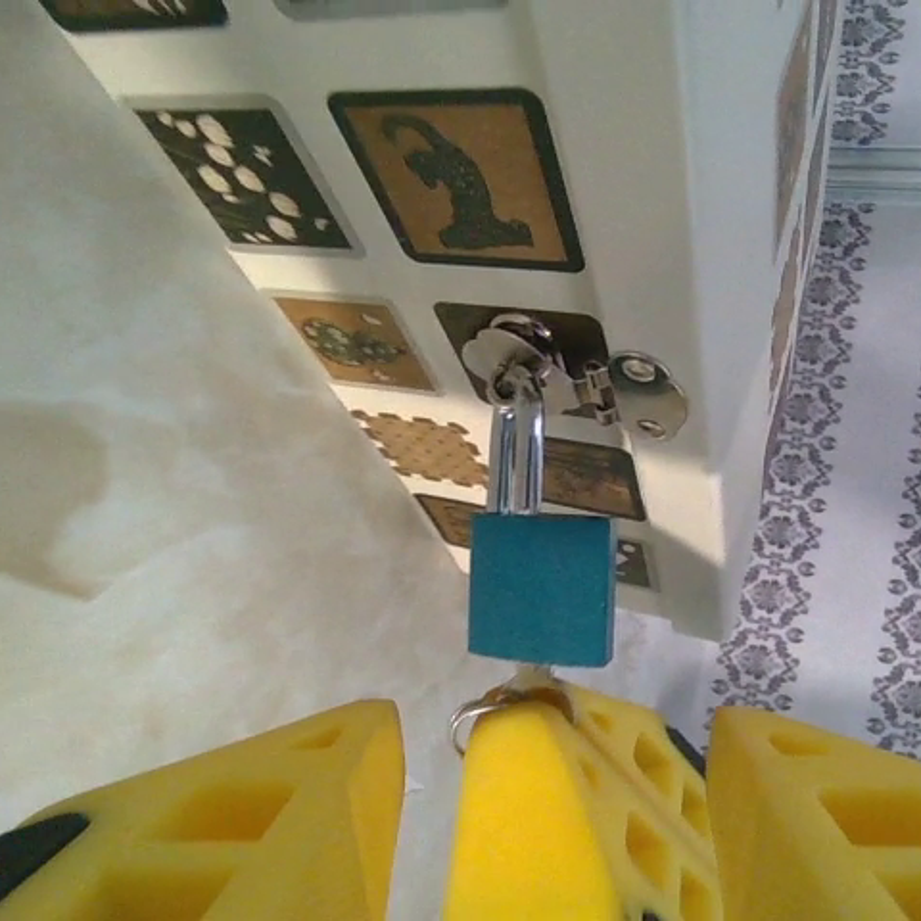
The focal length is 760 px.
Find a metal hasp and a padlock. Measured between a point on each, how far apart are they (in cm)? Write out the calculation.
Metal hasp: at (632, 392), depth ≈ 11.8 cm
Padlock: at (543, 566), depth ≈ 12.5 cm
Gap in the image plane ≈ 3.1 cm
Depth gap = 12.5 − 11.8 = 0.7 cm
Distance = √(gap in the image plane² + depth gap²) = √(3.1² + 0.7²) = 3.2 cm
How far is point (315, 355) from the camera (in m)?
0.146
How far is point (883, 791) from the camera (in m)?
0.071
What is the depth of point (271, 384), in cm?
14.5
